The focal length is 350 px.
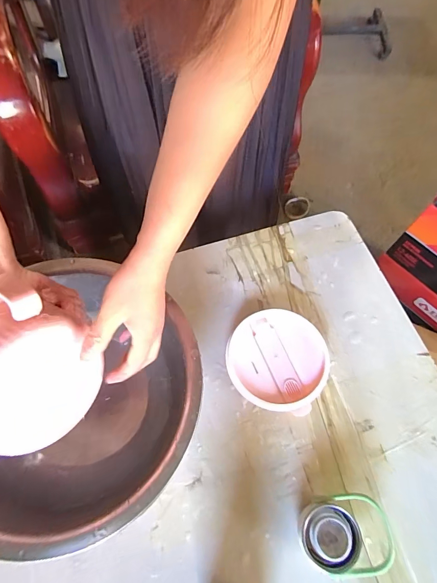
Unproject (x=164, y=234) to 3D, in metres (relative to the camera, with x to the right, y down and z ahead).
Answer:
(-0.050, -0.054, 0.331)

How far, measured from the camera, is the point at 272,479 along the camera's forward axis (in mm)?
461

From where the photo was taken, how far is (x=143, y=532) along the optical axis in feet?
1.422

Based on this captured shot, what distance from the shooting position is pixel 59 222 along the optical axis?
934mm

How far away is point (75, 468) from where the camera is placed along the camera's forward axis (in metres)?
0.436

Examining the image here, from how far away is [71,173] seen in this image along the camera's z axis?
838 mm

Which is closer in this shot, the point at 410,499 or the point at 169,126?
the point at 169,126

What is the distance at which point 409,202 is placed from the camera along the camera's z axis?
3.914 feet

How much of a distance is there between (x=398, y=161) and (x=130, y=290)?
52.90 inches

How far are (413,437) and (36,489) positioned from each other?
1.573 ft

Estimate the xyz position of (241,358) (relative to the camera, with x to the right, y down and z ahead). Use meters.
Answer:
(0.033, 0.096, 0.506)

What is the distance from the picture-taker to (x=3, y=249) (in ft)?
1.282

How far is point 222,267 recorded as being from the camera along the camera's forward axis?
1.942ft

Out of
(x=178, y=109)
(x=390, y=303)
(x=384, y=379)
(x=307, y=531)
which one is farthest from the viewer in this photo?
(x=390, y=303)

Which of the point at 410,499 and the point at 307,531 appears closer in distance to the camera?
the point at 307,531

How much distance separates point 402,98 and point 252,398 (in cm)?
160.1

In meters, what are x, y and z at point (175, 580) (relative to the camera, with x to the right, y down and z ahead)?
(-0.050, 0.336, 0.411)

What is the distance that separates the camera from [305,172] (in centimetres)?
126.4

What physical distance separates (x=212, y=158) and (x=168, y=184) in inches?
1.83

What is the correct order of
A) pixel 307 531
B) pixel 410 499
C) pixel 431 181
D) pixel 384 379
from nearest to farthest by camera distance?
pixel 307 531, pixel 410 499, pixel 384 379, pixel 431 181

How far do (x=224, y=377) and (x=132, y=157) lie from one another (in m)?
0.392

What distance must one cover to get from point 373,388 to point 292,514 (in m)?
0.202

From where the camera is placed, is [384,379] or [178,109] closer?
[178,109]
